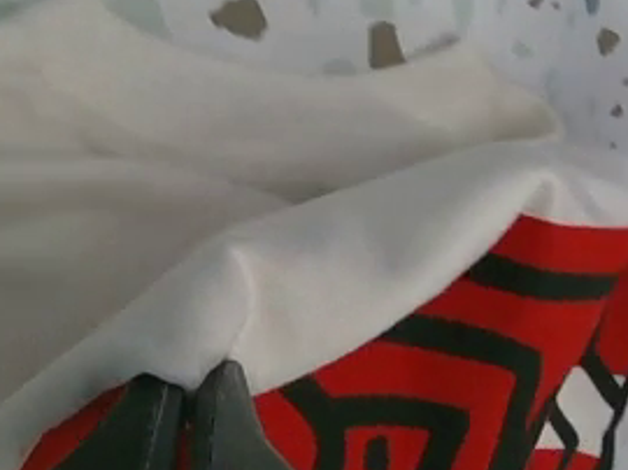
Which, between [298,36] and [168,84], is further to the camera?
[298,36]

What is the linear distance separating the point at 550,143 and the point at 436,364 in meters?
0.060

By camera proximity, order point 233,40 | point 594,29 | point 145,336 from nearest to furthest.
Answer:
point 145,336, point 233,40, point 594,29

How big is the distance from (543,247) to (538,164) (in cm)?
1.9

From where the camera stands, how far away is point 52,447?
0.454ft

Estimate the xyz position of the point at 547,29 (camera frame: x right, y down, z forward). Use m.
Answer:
(0.088, -0.078, 0.350)

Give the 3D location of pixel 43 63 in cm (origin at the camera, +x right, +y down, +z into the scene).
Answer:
(-5.9, -3.7, 19.2)

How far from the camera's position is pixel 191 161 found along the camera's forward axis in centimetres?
22.1

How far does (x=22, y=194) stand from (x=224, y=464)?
4.44 inches

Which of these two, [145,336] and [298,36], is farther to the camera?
[298,36]

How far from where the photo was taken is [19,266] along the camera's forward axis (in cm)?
19.1

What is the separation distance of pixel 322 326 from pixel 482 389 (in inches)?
2.46

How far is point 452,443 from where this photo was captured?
207 millimetres

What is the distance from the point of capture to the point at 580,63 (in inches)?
14.76

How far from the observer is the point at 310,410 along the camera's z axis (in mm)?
182

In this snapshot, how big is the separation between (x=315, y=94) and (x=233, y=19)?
1.32 inches

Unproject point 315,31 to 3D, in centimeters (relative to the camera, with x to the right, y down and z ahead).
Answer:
(0.0, -5.8, 25.8)

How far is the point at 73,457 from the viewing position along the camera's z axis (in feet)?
0.319

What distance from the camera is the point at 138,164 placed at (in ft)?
0.683

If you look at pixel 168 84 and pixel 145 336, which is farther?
pixel 168 84

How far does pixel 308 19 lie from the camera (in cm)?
25.5

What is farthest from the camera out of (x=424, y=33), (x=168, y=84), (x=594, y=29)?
(x=594, y=29)

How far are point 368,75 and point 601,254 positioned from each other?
92mm
